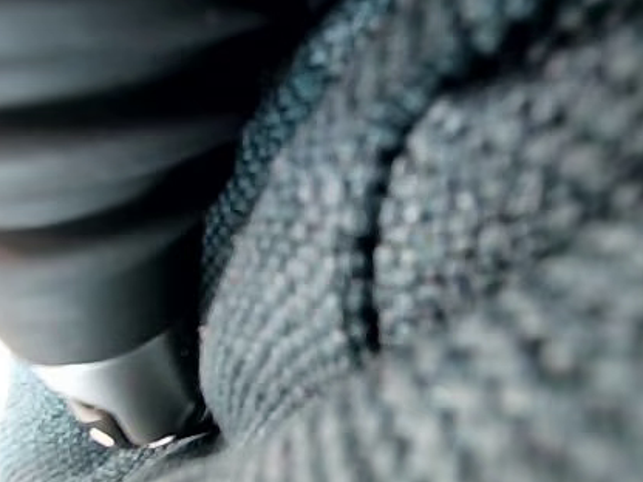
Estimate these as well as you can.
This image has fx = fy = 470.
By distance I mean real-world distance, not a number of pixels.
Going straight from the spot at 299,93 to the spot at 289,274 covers 2.5 cm.
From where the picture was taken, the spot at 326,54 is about 6.0 cm away.
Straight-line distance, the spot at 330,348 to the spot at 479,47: 4.0 cm.
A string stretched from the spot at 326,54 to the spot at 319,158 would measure 1.4 cm.
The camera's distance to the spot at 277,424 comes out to 6.4 cm.
